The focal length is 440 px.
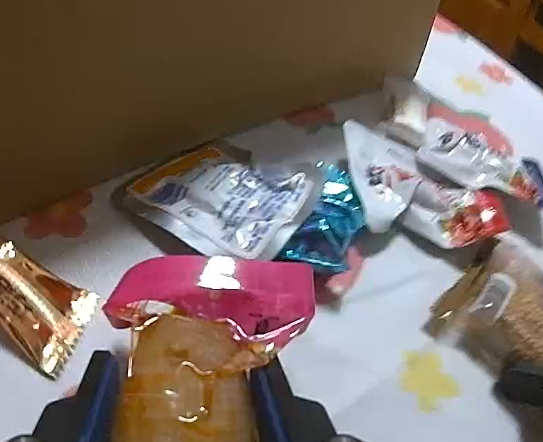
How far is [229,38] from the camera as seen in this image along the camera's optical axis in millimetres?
176

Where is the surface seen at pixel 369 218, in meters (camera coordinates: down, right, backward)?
(-0.001, 0.041, -0.179)

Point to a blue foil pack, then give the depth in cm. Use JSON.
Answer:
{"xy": [323, 225], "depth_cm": 17.4}

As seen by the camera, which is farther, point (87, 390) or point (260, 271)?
point (260, 271)

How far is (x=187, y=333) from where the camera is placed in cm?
10.4

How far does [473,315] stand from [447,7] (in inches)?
56.75

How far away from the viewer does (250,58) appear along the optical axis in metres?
0.19

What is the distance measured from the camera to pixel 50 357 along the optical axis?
0.427ft

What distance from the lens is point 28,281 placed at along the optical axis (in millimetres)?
133

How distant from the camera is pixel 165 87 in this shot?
0.17 meters

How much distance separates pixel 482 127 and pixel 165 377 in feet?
0.92

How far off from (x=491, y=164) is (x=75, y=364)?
226mm

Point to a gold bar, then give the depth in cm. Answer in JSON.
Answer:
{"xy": [11, 290], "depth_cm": 12.8}

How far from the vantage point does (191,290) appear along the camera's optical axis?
115 mm

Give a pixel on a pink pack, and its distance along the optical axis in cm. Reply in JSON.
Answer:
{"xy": [192, 421], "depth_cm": 8.7}

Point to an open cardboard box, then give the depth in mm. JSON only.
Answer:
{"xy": [163, 51], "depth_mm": 160}

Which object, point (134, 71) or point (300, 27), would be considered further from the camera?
point (300, 27)

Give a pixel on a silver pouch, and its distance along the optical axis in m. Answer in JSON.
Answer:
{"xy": [227, 200], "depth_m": 0.169}

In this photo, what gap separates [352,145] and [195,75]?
3.13 inches

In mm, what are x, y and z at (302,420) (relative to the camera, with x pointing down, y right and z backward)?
(42, 8, -86)

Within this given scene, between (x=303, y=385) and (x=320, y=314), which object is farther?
(x=320, y=314)

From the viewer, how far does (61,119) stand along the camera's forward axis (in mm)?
151
